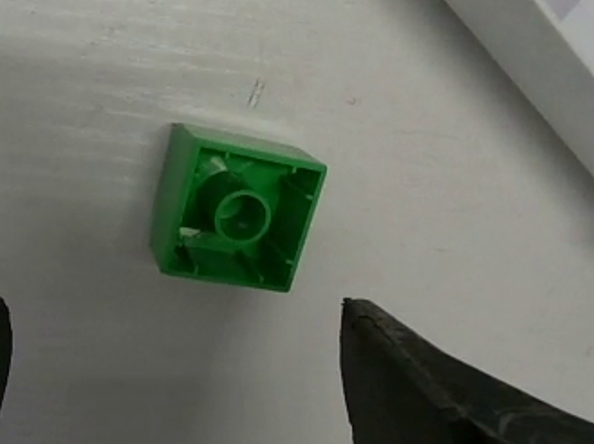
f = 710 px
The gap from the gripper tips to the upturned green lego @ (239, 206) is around 31 millimeters.
